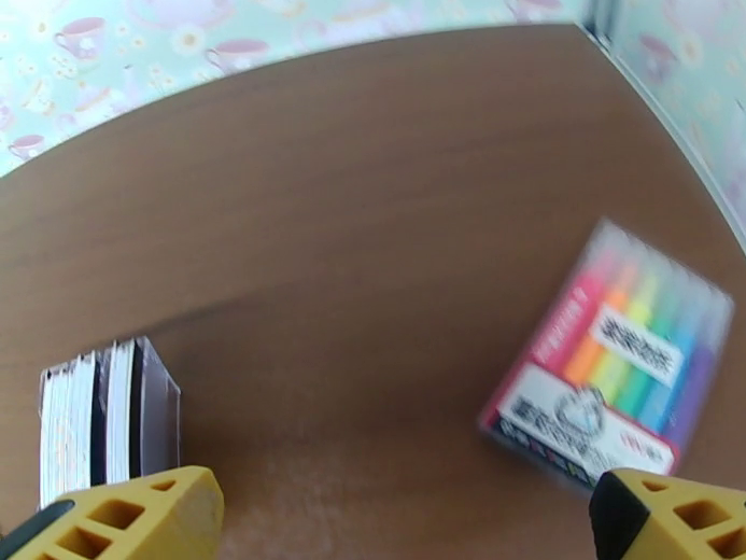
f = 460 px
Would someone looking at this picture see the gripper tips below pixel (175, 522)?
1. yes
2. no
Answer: 2
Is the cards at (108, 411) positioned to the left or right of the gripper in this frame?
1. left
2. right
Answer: 1
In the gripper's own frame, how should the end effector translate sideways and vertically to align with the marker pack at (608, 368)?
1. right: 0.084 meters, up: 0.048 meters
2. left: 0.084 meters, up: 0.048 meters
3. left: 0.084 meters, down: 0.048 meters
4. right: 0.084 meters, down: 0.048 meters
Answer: 4
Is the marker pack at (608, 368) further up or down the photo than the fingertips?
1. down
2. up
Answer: 2
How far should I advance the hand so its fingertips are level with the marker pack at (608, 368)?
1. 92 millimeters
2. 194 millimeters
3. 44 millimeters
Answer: 1
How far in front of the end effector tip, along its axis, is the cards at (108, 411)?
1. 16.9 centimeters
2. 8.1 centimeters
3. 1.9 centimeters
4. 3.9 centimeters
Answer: 4
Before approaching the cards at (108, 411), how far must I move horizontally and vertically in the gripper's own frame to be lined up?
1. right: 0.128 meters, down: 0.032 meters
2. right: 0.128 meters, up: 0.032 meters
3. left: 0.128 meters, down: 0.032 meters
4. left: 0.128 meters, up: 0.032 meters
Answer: 3
